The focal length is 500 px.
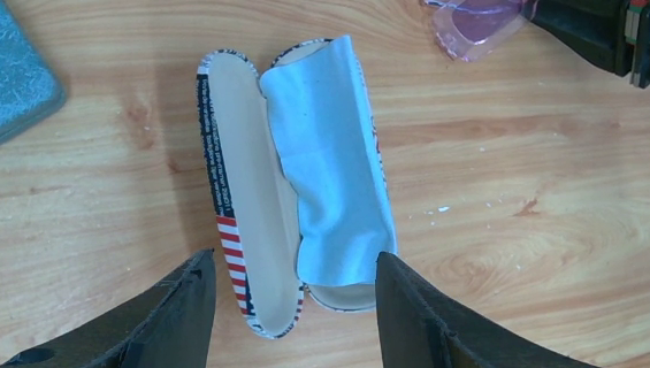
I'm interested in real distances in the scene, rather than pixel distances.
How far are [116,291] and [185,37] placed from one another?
15.4cm

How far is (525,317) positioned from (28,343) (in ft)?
1.096

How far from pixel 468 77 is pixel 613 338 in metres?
0.245

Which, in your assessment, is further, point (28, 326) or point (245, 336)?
point (245, 336)

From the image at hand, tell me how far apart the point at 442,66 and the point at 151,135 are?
205mm

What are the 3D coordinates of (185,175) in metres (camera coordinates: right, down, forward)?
(-0.083, -0.005, 0.292)

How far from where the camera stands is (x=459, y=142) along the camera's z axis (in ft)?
1.186

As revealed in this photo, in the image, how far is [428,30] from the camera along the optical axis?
0.355m

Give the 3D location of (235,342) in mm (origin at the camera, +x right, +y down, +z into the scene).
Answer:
(-55, 97, 298)

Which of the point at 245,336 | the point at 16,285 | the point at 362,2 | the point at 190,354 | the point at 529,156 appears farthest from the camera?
the point at 529,156

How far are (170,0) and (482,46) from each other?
0.214 m

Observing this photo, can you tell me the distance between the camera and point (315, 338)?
0.317 meters

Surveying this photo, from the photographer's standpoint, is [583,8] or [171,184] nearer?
[171,184]

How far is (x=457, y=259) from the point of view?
1.173 ft

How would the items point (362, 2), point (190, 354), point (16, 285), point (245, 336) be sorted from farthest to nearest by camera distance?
point (362, 2)
point (245, 336)
point (16, 285)
point (190, 354)

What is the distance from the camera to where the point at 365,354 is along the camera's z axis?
330 mm

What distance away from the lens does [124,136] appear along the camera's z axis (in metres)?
0.280

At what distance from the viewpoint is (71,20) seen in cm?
27.2

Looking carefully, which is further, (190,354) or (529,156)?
(529,156)

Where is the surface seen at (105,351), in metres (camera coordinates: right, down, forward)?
(-0.034, 0.026, 0.073)

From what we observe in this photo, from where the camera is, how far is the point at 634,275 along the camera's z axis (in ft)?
1.375

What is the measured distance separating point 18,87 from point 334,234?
0.183 metres

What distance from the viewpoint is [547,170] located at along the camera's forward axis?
0.389m
